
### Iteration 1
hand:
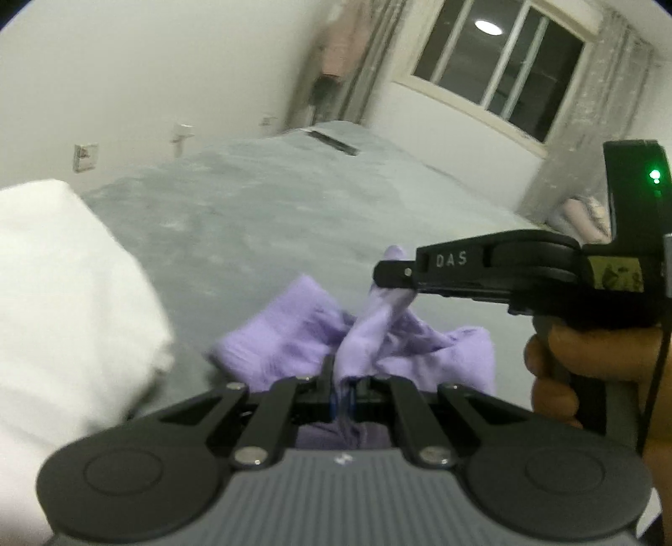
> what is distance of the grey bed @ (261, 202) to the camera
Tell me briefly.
The depth of the grey bed @ (261, 202) is 388 mm.
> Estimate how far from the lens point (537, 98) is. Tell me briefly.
In camera coordinates, point (537, 98) has a depth of 1982 mm.

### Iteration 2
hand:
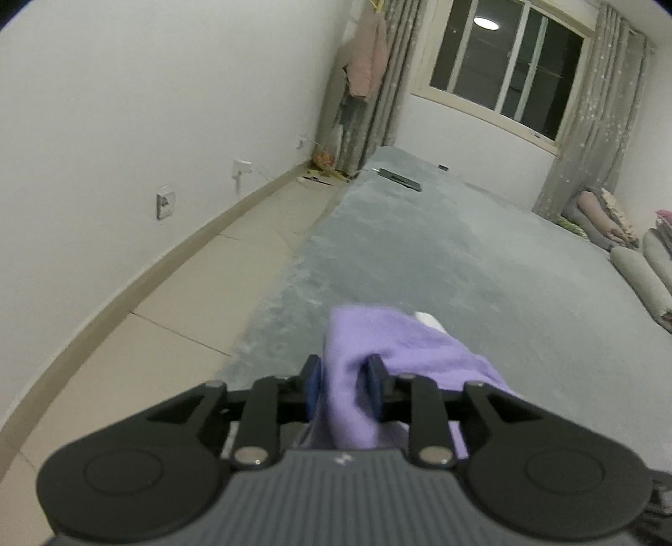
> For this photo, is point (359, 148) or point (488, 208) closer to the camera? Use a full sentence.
In the depth comparison of point (359, 148) and point (488, 208), the closer one is point (488, 208).
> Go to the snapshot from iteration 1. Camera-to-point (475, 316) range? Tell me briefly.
The scene depth at point (475, 316) is 378 mm.
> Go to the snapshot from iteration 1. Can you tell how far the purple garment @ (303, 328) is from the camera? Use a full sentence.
The purple garment @ (303, 328) has a depth from the camera of 223 mm.
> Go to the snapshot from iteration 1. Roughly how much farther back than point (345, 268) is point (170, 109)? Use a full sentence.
The front-to-back separation from point (345, 268) back to point (170, 109) is 667 mm.
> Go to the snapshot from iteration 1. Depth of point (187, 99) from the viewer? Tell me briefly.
Point (187, 99) lies at roughly 1086 mm from the camera.
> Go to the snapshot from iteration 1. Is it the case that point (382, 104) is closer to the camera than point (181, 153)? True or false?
false
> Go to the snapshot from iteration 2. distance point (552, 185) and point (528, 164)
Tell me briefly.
The Euclidean distance from point (552, 185) to point (528, 164) measures 284 mm.
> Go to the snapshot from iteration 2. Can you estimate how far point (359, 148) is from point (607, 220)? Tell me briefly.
Point (607, 220) and point (359, 148) are 2101 mm apart.
